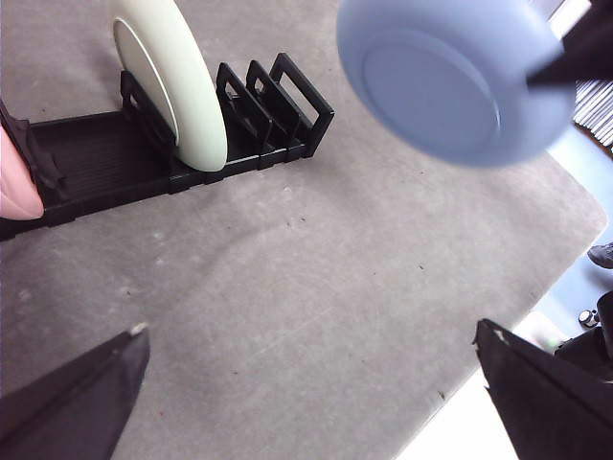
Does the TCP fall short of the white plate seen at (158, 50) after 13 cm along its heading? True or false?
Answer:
True
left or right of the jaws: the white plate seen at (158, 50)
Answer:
That's left.
